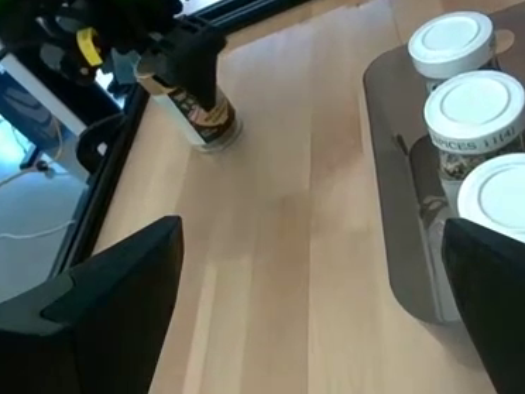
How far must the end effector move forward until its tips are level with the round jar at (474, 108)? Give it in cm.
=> Roughly 11.2 centimetres ahead of the tips.
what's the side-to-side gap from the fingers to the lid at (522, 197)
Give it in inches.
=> That's 3.6 inches right.
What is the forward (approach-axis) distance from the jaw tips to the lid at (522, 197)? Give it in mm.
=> About 64 millimetres along the axis.
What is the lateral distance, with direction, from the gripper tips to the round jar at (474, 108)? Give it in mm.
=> Something like 91 millimetres right.
